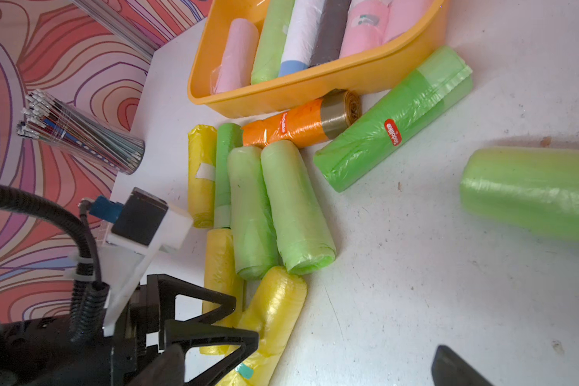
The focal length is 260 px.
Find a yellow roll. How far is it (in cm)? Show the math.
Location: (202, 137)
Edges: (201, 228), (202, 125)
Size in the image = √((202 − 201)² + (228 − 125)²) = 103 px
True size ≈ 14.8 cm
Depth = focal length × true size ÷ size in the image = 260 × 14.8 ÷ 103 = 37.4 cm
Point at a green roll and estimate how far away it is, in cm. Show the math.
Location: (440, 82)
Edges: (379, 101), (410, 138)
Size in the image = √((410 − 379)² + (138 − 101)²) = 48 px
True size ≈ 4.3 cm
Depth = focal length × true size ÷ size in the image = 260 × 4.3 ÷ 48 = 23.3 cm
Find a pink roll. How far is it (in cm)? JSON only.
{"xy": [238, 56], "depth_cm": 40.2}
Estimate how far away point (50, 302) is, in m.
0.592
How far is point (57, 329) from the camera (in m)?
0.180
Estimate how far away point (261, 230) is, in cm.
28.5
